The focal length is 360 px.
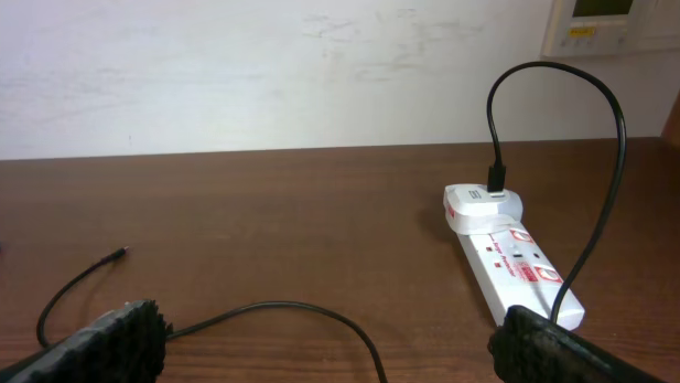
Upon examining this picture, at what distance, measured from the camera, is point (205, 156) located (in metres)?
0.617

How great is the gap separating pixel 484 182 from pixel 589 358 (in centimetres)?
47.2

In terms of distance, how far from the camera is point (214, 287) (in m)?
0.342

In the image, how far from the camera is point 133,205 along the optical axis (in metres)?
0.478

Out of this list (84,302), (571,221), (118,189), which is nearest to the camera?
(84,302)

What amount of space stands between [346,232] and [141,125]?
428mm

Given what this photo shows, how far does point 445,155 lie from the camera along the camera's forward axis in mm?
593

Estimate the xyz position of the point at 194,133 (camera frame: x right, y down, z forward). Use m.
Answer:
(-0.252, -0.101, 0.613)

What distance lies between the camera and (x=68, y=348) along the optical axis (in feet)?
0.214

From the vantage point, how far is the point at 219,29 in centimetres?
53.2

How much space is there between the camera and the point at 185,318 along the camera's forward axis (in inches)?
12.23

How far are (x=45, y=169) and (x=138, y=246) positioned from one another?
0.346 metres

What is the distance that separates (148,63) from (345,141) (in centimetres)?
34.1

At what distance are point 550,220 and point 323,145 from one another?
36.4 cm

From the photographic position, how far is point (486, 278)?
1.039 ft

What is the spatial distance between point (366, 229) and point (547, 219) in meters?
0.216

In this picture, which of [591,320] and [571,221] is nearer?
[591,320]

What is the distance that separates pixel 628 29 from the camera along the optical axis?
1.779 ft

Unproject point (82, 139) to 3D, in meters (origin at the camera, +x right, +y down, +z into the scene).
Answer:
(-0.454, -0.091, 0.615)

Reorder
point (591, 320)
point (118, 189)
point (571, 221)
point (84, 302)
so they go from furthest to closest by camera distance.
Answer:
point (118, 189)
point (571, 221)
point (84, 302)
point (591, 320)

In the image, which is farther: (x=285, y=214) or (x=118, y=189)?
(x=118, y=189)

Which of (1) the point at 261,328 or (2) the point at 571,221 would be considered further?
(2) the point at 571,221

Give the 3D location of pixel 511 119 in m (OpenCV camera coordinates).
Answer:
(0.294, -0.123, 0.614)
